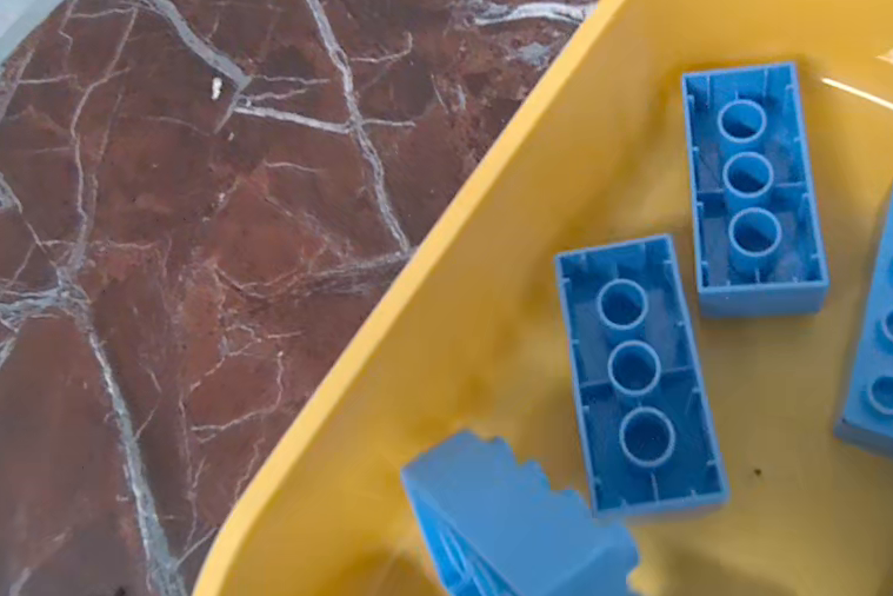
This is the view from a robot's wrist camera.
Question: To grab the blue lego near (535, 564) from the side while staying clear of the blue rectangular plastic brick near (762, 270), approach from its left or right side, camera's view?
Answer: left

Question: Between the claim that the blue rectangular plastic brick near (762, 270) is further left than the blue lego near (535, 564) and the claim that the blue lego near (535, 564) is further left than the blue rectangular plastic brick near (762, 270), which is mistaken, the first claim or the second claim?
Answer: the first claim

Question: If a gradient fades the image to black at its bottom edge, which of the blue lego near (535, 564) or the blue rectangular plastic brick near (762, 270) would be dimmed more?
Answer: the blue lego

